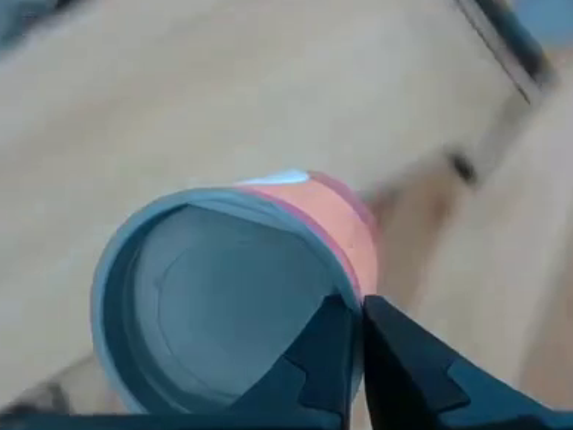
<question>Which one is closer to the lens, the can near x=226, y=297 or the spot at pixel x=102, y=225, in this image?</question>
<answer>The can near x=226, y=297</answer>
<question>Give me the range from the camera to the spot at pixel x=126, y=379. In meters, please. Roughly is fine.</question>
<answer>0.11 meters</answer>
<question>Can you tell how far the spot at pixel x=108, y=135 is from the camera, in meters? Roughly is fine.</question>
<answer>0.29 meters</answer>
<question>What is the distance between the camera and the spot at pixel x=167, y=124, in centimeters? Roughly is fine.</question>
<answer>28 centimeters</answer>
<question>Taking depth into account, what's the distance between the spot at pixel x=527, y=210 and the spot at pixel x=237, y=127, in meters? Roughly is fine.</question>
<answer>0.25 meters</answer>
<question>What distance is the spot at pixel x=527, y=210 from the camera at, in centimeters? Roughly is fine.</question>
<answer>37 centimeters</answer>
